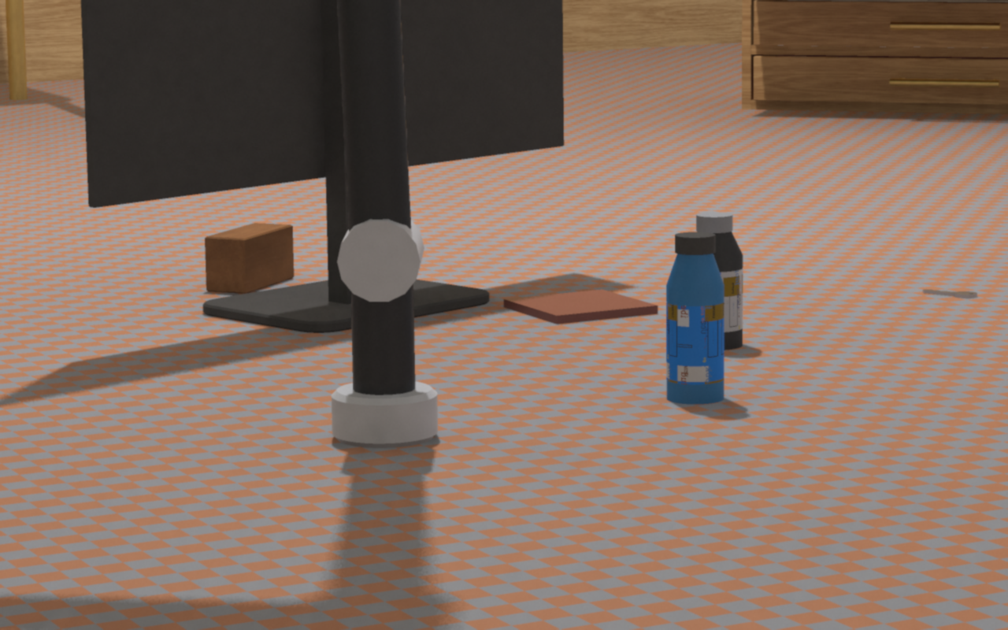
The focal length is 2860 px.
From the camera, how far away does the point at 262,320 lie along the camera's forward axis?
2471mm

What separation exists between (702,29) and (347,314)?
119.80 inches

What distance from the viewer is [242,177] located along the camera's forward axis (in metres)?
2.448

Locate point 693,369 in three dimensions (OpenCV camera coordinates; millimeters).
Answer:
(140, 40, 2115)

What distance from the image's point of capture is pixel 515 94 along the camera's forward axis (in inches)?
105.34

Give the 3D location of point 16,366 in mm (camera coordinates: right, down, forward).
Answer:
(-391, 41, 2302)

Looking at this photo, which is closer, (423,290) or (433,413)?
(433,413)

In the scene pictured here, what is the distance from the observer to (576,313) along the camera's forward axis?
8.098 feet

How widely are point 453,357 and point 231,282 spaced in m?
0.393

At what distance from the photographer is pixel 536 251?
2873 mm

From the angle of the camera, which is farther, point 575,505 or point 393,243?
point 393,243

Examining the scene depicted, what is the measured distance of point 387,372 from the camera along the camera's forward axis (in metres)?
1.990

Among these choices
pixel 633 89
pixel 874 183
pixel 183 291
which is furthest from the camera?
pixel 633 89

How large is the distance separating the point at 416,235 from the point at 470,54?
0.663 metres

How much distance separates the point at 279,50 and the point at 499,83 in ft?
0.899

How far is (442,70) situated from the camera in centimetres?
260.4

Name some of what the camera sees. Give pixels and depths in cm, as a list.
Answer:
- block (249, 257): 264.0 cm
- bottle (694, 323): 210.9 cm

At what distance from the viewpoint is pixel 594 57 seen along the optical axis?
5.157 meters
